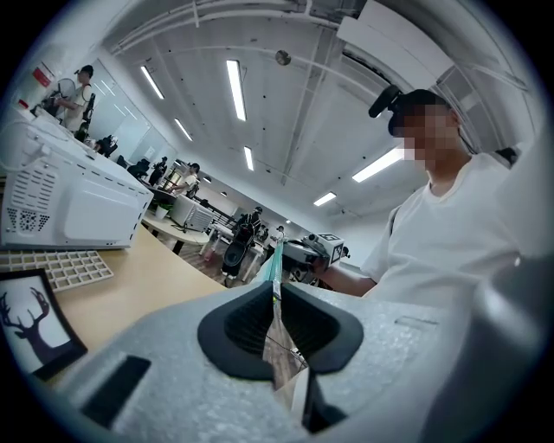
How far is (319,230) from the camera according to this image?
5332mm

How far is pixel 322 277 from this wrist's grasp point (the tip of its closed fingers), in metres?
0.266

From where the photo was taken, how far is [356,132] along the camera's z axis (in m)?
2.005

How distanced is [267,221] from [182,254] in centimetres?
380.4

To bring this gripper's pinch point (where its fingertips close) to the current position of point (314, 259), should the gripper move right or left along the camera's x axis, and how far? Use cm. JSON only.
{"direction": "right", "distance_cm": 8.6}

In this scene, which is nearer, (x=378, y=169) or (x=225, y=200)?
(x=378, y=169)

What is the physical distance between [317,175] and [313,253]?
4035 mm

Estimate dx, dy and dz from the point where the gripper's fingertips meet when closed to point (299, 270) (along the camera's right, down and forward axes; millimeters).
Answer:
(52, 86, 215)

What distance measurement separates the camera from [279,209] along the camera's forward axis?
547.4 centimetres

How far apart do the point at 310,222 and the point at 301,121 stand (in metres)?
3.894

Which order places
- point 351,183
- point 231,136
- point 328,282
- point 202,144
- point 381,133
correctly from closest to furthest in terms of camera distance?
point 328,282 → point 381,133 → point 351,183 → point 231,136 → point 202,144

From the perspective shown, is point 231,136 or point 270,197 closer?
point 231,136

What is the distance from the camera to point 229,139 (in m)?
4.505

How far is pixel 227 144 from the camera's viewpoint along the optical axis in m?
4.877

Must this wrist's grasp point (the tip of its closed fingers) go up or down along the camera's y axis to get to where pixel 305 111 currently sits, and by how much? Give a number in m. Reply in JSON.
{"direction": "up", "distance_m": 2.110}

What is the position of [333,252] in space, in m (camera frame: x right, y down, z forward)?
(0.143, 0.088, 0.309)

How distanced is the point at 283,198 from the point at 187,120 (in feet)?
17.214

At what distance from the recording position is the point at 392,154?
135.1 cm

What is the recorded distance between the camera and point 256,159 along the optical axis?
196.98 inches

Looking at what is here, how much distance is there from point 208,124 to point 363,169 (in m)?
5.434

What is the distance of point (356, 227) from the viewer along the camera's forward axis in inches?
155.29

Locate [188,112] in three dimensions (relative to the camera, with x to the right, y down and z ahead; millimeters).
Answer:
(-3391, -3994, 3578)

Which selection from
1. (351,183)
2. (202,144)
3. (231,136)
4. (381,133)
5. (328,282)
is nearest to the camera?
(328,282)

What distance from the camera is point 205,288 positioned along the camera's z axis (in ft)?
1.656

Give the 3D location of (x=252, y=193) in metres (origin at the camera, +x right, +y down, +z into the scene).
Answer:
(-1.073, -1.037, 5.494)

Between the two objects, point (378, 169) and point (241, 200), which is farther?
point (241, 200)

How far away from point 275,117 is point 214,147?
3921 millimetres
